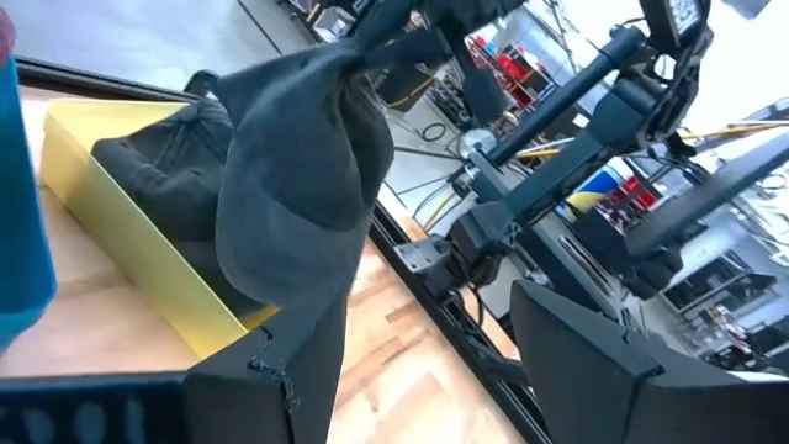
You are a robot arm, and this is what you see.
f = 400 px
Prompt: How much do the fingers need to go left or right to get in line with the blue bin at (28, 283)? (in centimetres) Roughly is fine. Answer in JSON. Use signs: + is right.
Response: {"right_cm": -24}

Prompt: Please estimate how far the hat at (311, 153) lies ahead of the gripper tips along its pointing axis. (in centimetres) Roughly is fine. Answer in JSON.
Response: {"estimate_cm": 20}

Prompt: Relative to the gripper, how far over to the left or right is the hat at (311, 153)? (in centimetres) Roughly is fine. Answer in JSON. Use signs: + is right.
Response: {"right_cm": -7}

Prompt: So how far away from us is the blue bin in this picture? (in centimetres) Roughly is fine. Answer in JSON.
Response: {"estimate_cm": 24}

